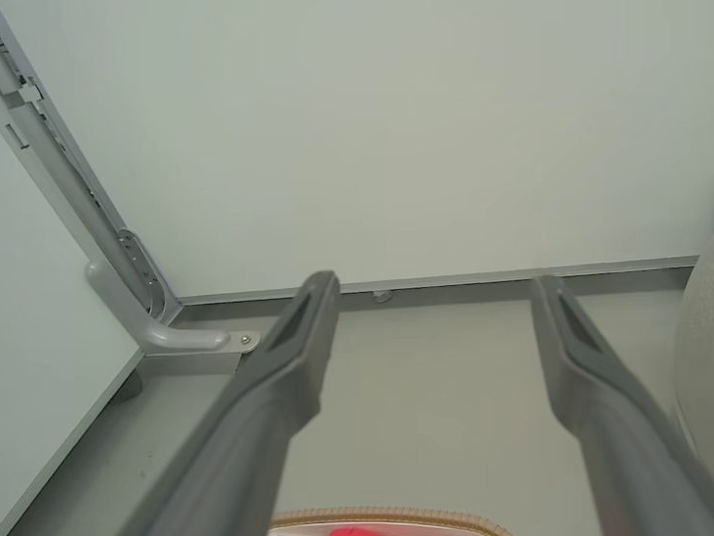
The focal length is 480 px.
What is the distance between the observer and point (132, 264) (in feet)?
2.719

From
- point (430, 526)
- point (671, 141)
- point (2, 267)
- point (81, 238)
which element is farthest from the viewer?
point (81, 238)

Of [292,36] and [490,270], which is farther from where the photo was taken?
[490,270]

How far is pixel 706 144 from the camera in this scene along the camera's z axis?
515 mm

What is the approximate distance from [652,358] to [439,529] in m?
0.387

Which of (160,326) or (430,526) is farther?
(160,326)

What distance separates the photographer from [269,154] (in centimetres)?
67.4

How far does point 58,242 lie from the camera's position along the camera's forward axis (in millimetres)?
674

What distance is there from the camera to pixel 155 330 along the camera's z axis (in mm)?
774

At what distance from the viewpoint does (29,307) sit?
637mm

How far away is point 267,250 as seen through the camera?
2.559ft

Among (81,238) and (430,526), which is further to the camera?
(81,238)

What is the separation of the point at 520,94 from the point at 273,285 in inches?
19.45

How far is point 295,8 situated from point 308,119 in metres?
0.133

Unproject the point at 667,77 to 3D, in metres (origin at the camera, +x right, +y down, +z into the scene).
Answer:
(0.350, -0.215, 0.486)

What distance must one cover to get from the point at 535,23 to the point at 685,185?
0.281 m

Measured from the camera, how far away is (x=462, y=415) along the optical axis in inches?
23.88

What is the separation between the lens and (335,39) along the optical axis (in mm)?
556

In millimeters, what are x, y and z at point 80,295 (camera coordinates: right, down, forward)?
(-376, 37, 701)

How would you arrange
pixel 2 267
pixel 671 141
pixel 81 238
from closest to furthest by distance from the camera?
pixel 671 141, pixel 2 267, pixel 81 238

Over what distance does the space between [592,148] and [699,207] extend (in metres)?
0.167

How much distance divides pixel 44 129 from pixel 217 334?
36.8 centimetres

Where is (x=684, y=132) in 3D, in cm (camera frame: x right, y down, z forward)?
(38.9, -16.1, 51.4)
